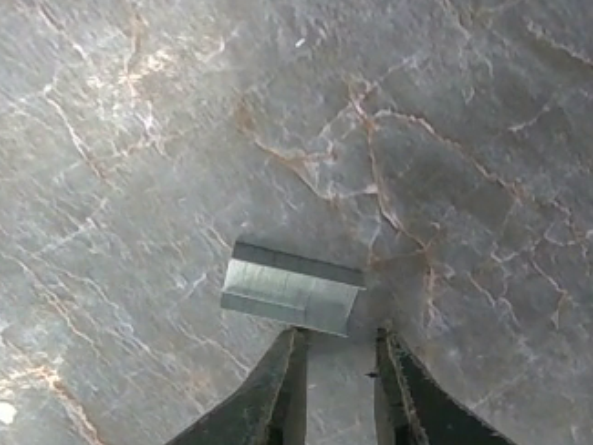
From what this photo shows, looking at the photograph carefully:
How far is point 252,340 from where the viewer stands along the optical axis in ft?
0.50

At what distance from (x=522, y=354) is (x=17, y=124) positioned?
11.0 cm

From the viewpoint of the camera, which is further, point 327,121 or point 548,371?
point 548,371

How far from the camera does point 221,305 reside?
14.8 cm

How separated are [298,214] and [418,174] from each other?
0.02 meters

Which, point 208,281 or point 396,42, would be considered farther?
point 208,281

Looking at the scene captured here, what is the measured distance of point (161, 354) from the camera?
156mm

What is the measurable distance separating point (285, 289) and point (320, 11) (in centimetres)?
5.6

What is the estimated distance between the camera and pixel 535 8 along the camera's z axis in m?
0.11

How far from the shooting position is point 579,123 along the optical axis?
0.12 meters

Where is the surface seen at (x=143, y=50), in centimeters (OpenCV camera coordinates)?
(-2.5, -2.9, 12.2)

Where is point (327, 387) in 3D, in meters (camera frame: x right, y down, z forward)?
(0.007, 0.037, 0.159)

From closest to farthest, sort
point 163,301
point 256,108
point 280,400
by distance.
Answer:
point 280,400
point 256,108
point 163,301

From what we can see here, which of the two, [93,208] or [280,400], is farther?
[93,208]

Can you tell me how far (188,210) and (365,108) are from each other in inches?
1.53

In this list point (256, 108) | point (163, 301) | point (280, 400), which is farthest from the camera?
point (163, 301)

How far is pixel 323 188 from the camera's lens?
0.13 m

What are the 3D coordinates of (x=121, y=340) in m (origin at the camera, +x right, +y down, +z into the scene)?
(-0.037, 0.025, 0.154)

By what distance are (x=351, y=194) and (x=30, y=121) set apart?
0.192 feet

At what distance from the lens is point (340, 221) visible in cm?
13.7

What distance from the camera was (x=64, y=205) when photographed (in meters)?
0.14

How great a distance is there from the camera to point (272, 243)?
5.52 inches

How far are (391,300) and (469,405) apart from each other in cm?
3.6
